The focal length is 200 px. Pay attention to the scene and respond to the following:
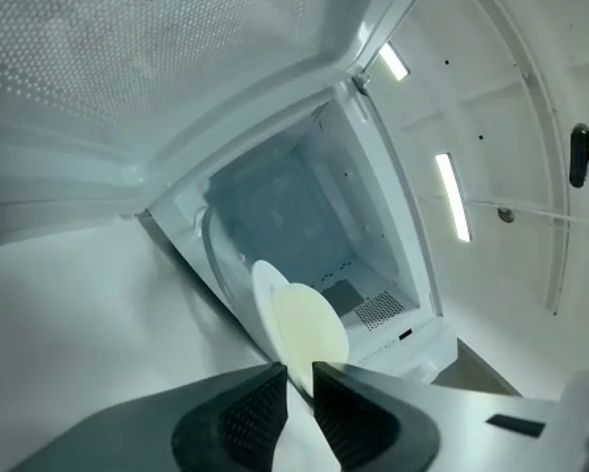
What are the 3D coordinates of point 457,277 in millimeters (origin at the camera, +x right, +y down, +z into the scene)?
(2858, 651, 2817)

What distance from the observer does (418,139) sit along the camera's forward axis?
3111mm

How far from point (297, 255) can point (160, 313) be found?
342 millimetres

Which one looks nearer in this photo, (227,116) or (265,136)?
(227,116)

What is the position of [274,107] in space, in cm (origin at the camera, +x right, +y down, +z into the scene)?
(-1.6, -10.2, 14.5)

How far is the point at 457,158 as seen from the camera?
251.9cm

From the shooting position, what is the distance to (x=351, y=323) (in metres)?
0.287

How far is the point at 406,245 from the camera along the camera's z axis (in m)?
0.211

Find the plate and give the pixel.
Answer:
[299, 324]

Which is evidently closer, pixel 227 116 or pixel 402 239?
pixel 227 116

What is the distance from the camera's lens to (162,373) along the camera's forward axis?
0.102 meters

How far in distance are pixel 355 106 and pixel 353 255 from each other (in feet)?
1.103

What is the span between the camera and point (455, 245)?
313.0cm

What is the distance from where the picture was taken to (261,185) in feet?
1.367

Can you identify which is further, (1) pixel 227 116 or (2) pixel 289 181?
(2) pixel 289 181

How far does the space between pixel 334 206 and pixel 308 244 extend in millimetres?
104

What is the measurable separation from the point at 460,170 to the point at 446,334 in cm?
357.3

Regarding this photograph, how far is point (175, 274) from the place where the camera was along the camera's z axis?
186 millimetres
